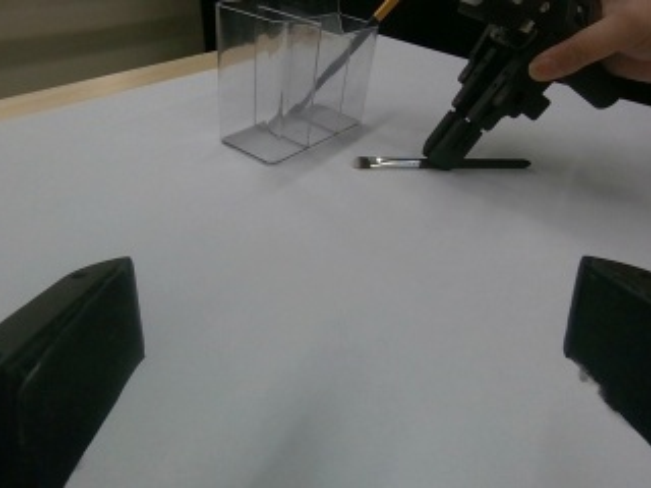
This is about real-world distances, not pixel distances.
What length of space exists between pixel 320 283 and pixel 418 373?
0.226 feet

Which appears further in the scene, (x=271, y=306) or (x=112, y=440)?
(x=271, y=306)

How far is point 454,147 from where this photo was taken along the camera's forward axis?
347 mm

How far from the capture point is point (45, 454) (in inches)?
2.30

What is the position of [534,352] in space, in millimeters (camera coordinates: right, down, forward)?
(102, 53, 219)

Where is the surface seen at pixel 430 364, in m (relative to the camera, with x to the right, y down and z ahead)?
(0.048, 0.056, 0.205)

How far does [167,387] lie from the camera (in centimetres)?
17.9

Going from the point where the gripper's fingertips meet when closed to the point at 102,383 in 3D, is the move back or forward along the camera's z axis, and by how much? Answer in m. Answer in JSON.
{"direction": "back", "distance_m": 0.042}

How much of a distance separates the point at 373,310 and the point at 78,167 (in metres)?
0.225

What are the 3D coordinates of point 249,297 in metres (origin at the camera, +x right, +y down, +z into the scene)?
(-0.039, 0.027, 0.224)

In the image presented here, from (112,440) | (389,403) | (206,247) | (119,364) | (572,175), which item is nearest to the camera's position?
(119,364)

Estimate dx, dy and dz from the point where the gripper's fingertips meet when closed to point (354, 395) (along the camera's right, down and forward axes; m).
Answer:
(0.007, 0.057, 0.074)

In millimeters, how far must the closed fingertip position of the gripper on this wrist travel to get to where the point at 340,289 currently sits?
124

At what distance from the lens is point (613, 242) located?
30.5 cm

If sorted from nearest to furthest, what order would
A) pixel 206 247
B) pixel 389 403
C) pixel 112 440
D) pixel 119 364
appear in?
pixel 119 364 → pixel 112 440 → pixel 389 403 → pixel 206 247

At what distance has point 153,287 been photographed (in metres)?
0.220

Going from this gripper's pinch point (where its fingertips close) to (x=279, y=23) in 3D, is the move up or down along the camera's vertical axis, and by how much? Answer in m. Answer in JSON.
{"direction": "up", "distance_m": 0.148}

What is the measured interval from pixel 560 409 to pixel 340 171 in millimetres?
210

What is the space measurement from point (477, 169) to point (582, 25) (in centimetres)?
11.9

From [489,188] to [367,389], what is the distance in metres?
0.215

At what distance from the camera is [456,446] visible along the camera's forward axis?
176 mm

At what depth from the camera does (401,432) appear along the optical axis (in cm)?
17.8

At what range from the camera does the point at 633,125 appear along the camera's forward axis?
488 millimetres

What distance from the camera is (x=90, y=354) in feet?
0.225

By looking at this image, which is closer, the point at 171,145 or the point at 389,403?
the point at 389,403

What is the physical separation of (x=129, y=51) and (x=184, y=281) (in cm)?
167.9

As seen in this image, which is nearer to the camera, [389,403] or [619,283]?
[619,283]
